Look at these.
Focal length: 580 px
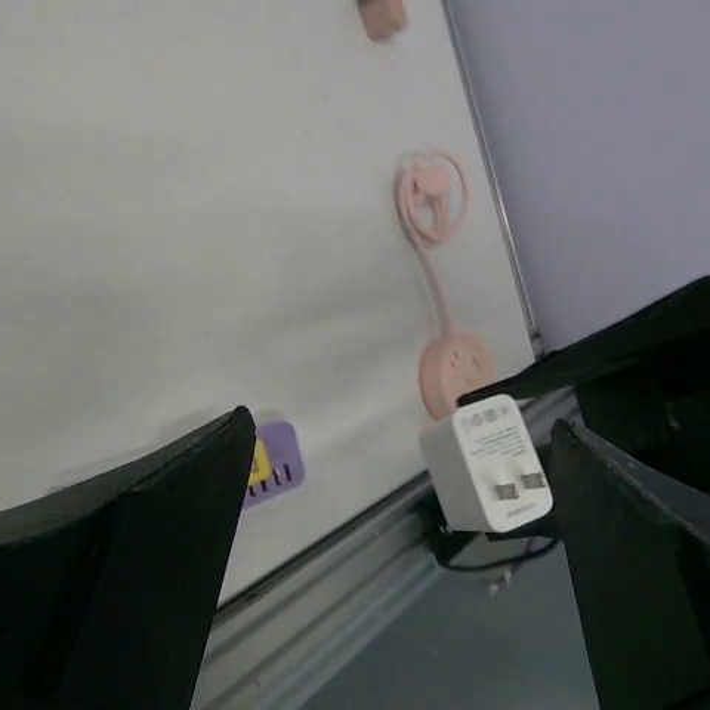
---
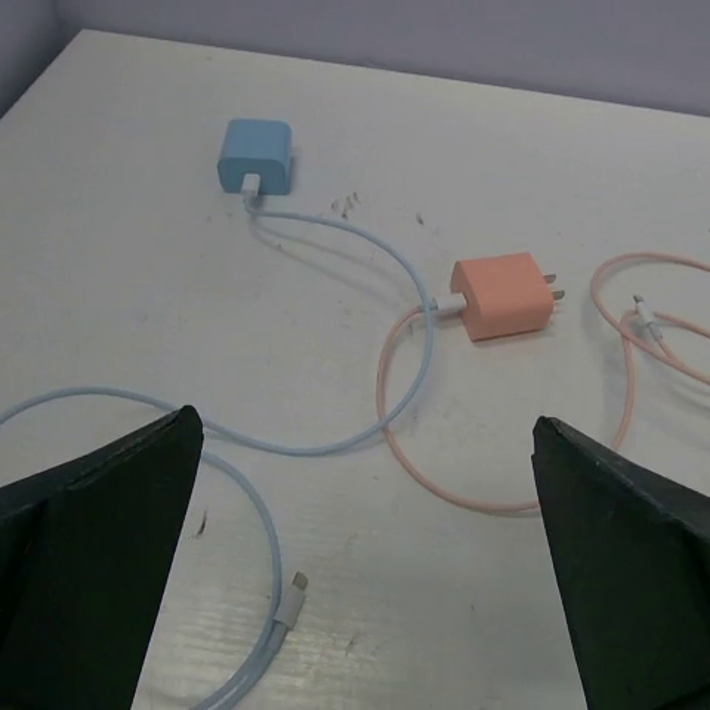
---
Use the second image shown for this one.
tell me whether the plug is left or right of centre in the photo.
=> right
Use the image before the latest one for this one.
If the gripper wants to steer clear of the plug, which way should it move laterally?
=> left
